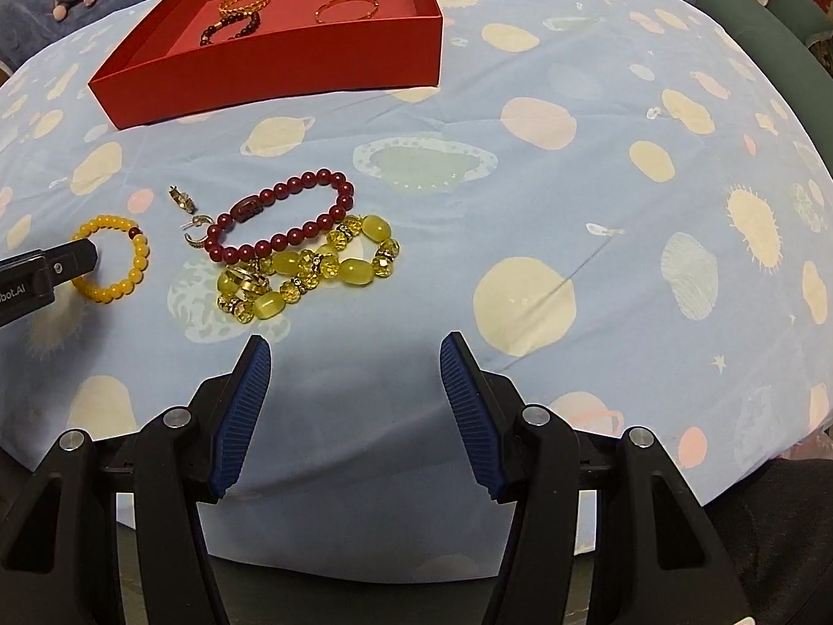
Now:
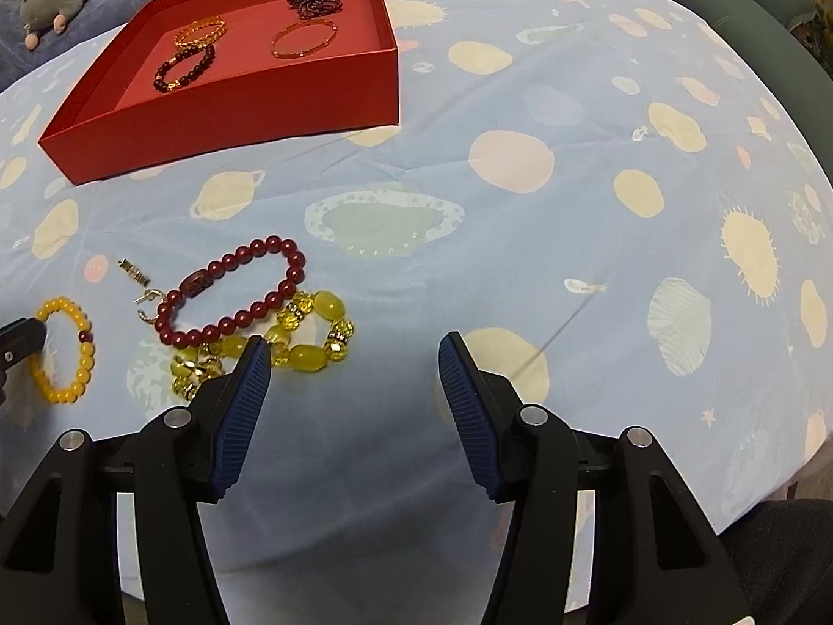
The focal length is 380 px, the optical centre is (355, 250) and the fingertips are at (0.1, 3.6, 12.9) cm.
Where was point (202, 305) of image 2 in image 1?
[252, 229]
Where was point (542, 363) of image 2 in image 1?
[569, 289]
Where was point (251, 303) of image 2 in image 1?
[303, 223]
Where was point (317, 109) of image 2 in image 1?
[364, 66]
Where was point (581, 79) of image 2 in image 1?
[601, 64]
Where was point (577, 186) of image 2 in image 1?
[596, 149]
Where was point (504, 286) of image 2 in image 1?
[533, 224]
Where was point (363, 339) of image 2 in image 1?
[408, 259]
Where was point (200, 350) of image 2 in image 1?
[250, 267]
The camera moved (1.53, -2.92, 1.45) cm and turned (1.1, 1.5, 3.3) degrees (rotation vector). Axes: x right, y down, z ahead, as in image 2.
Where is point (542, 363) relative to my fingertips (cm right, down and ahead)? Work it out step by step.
Same point in image 1: (569, 289)
Lens distortion: too large to triangulate
Depth ≈ 13.1 cm
Right of the camera ≈ 7.3 cm
Down from the camera ≈ 4.4 cm
From the fingertips = (right, down, depth) - fingertips = (7.3, 4.4, 13.1) - (0.1, 3.6, 12.9) = (7.2, 0.8, 0.2) cm
If I closed now, would that point be between the fingertips? no
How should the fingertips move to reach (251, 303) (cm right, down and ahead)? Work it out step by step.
Same point in image 1: (303, 223)
Lens distortion: small
Without the rotation = (303, 223) rotated by (-1.1, -1.5, -3.3) degrees = (292, 234)
Parallax in y = 234 - 303 = -69 px
Pixels from centre = 234 - 250 = -16 px
Depth = (focal length · move down - pixels from centre · move ahead) / parallax = (380 · (-2.92) - (-16) · 1.45) / (-69) = (-1109.6 - (-23.2)) / (-69) = -1086.4 / (-69) = 15.7 cm
Right of the camera = (x - centre x) · depth / focal length = (251 - 355) · 15.7 / 380 = -4.3 cm
Down from the camera = (y - centre y) · depth / focal length = (303 - 250) · 15.7 / 380 = 2.2 cm
From the fingertips = (right, down, depth) - fingertips = (-4.3, 2.2, 15.7) - (0.1, 3.6, 12.9) = (-4.4, -1.4, 2.8) cm
If I closed now, would that point be between the fingertips? no
